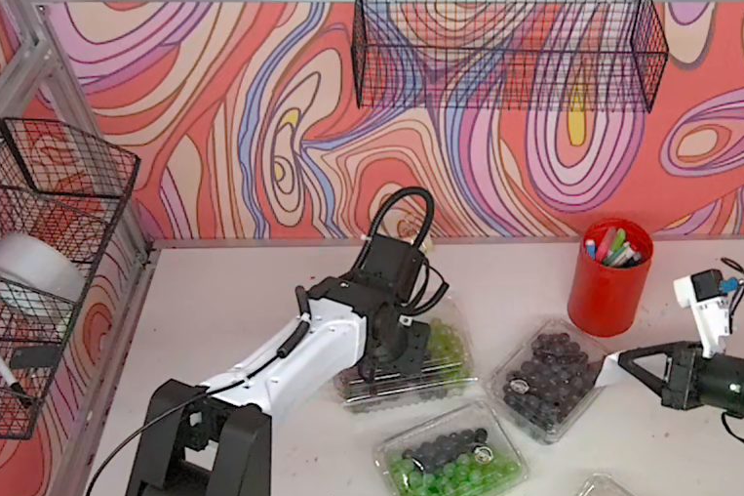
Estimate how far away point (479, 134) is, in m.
1.110
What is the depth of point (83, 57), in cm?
99.6
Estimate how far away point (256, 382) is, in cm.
56.0
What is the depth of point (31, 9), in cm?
90.7
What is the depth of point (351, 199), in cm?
120.5
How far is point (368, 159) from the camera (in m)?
1.140
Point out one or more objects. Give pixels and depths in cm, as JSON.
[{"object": "white tape roll in basket", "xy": [35, 264], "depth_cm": 75.4}, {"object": "red plastic cup", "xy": [611, 267], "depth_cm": 104.7}]
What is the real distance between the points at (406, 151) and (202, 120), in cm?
31.3
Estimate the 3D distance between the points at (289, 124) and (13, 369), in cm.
53.2
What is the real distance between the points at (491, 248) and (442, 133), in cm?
22.7
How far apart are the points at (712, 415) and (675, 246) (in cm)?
53.4
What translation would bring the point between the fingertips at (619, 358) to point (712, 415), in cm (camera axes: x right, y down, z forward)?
8.3, 5.6, -6.7
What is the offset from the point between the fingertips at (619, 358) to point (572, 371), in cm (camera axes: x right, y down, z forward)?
-2.6, 2.9, 16.3
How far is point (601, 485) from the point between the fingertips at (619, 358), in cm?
17.4
